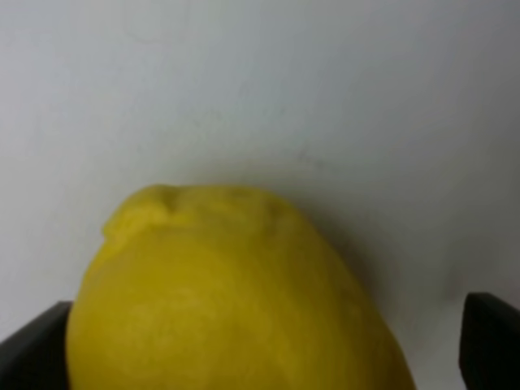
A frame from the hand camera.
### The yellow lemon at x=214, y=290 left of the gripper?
Yes.

